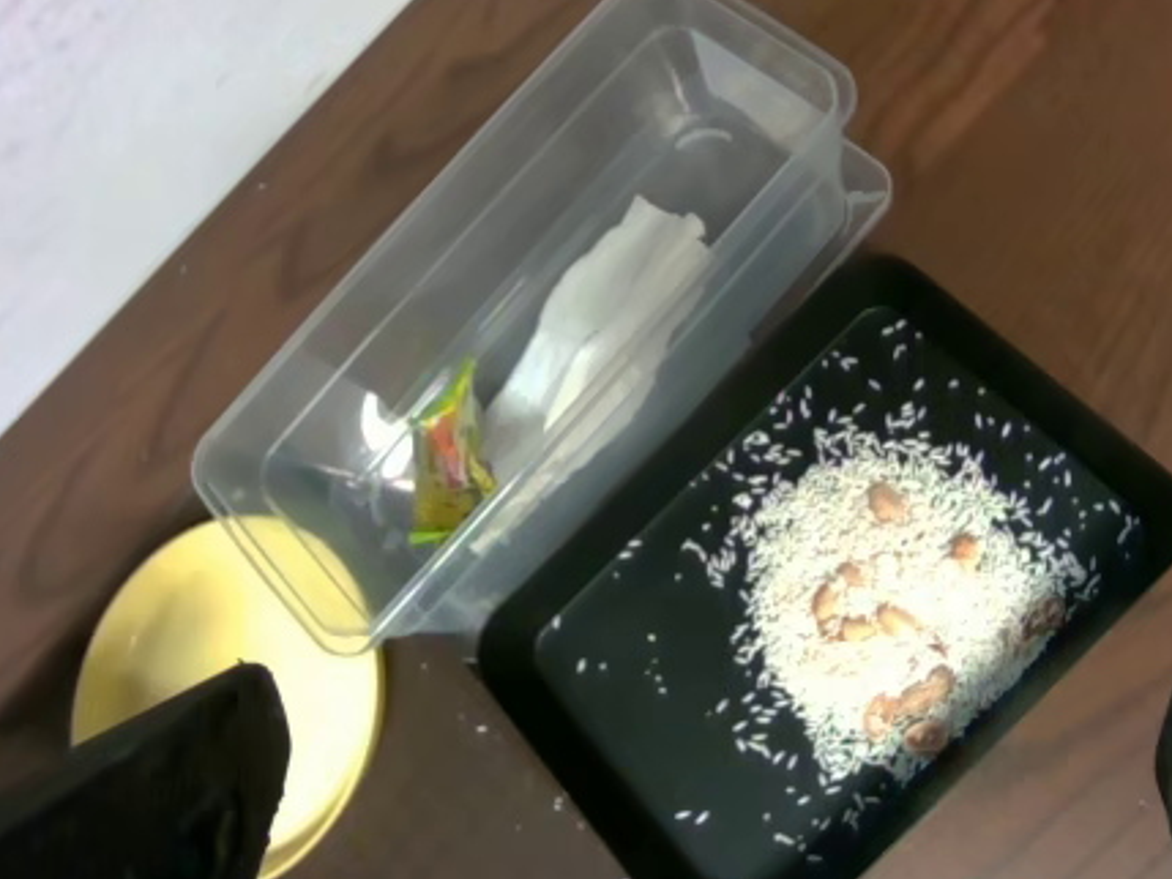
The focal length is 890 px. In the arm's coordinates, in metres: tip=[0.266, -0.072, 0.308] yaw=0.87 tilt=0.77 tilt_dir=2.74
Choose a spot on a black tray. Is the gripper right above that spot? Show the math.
Black tray: at (613, 672)
Going straight down, the gripper lands at: (907, 710)
Gap right in the image ≈ -0.136 m
Gap up in the image ≈ 0.016 m
Image right, in the arm's axes = (cos(yaw), sin(yaw)) = (cos(0.87), sin(0.87)) = (0.645, 0.764)
Image up, in the arm's axes = (-sin(yaw), cos(yaw)) = (-0.764, 0.645)
Move = gap right · image right + gap up · image up = -0.136 · (0.645, 0.764) + 0.016 · (-0.764, 0.645) = (-0.100, -0.094) m
Target = tip + move = (0.266, -0.072) + (-0.100, -0.094) = (0.166, -0.166) m
Length of the move = √((-0.100)² + (-0.094)²) = 0.137 m
Lined up (within 0.02 m)? 0.137 ≥ 0.02, so no
